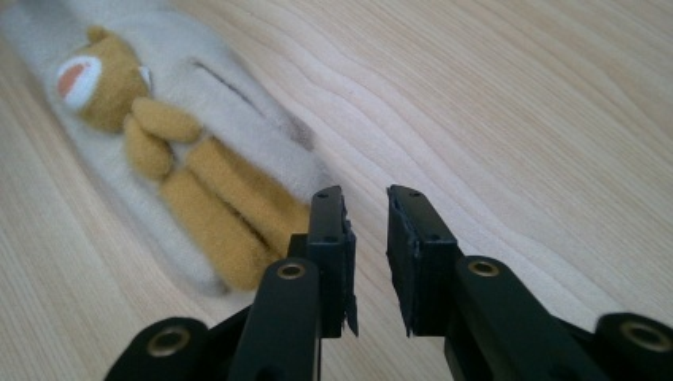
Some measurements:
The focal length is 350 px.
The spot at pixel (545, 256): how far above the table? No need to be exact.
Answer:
0 inches
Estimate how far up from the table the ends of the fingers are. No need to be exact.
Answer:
2 inches
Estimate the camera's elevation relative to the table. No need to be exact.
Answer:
7 inches
